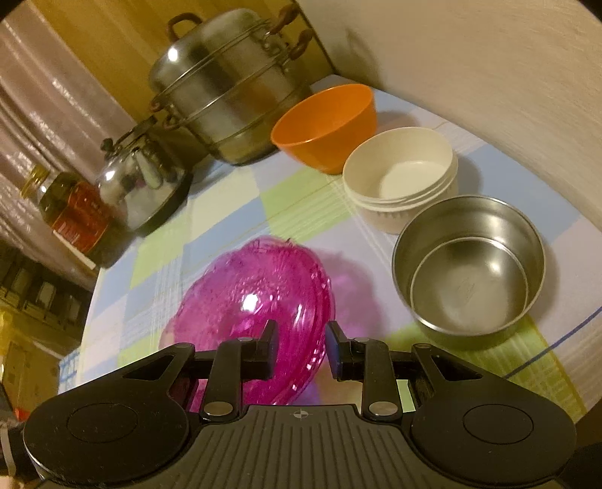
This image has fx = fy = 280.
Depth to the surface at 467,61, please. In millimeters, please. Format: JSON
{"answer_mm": 198}

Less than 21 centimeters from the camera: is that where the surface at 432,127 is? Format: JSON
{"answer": false}

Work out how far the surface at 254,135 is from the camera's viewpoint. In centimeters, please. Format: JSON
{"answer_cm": 45.0}

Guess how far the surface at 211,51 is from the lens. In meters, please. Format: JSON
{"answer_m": 0.332}

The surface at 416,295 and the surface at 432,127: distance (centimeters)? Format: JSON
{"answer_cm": 24.0}

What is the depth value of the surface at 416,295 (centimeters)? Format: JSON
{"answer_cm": 21.0}

